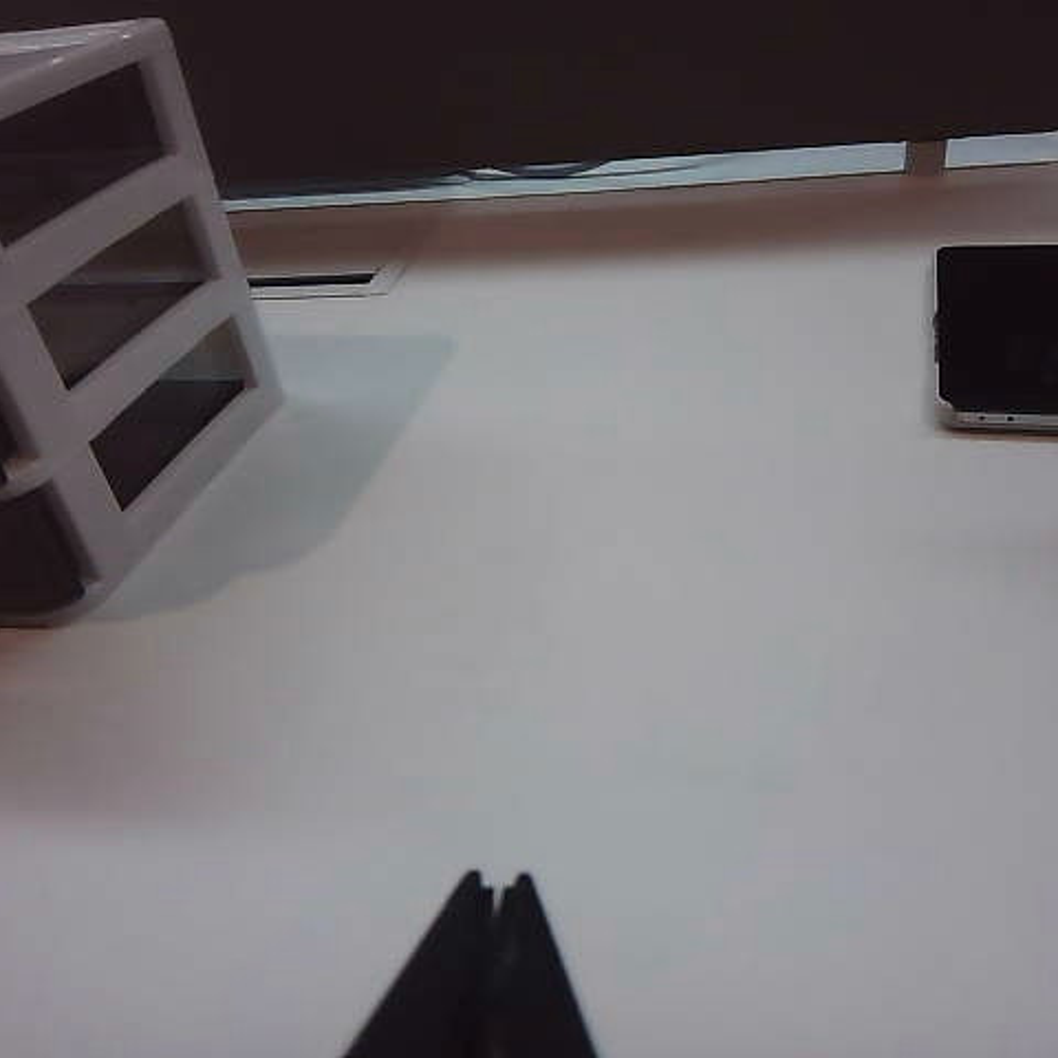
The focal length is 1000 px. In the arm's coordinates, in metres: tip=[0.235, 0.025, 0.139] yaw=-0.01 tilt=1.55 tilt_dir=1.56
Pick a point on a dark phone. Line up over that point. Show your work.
Dark phone: at (1034, 340)
Where the gripper would land: below the image
Gap right in the image ≈ 0.173 m
Gap up in the image ≈ 0.328 m
Image right, in the arm's axes = (cos(yaw), sin(yaw)) = (cos(-0.01), sin(-0.01)) = (1.000, -0.010)
Image up, in the arm's axes = (-sin(yaw), cos(yaw)) = (0.010, 1.000)
Move = gap right × image right + gap up × image up = 0.173 × (1.000, -0.010) + 0.328 × (0.010, 1.000) = (0.176, 0.326) m
Target = tip + move = (0.235, 0.025) + (0.176, 0.326) = (0.411, 0.351) m
Distance to move = √(0.176² + 0.326²) = 0.370 m
Already lined up (within 0.02 m)? 0.370 ≥ 0.02, so no
